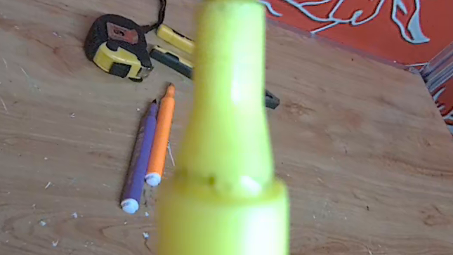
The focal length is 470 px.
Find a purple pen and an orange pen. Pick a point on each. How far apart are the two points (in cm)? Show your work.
Purple pen: pixel (130, 202), depth: about 41.4 cm
Orange pen: pixel (167, 100), depth: about 50.7 cm
Offset in the image plane: about 8.1 cm
Depth offset = 50.7 - 41.4 = 9.3 cm
Straight-line distance = sqrt(offset in the image plane^2 + depth offset^2) = sqrt(8.1^2 + 9.3^2) = 12.3 cm
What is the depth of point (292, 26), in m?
0.80
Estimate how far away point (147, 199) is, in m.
0.44
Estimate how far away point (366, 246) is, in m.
0.55
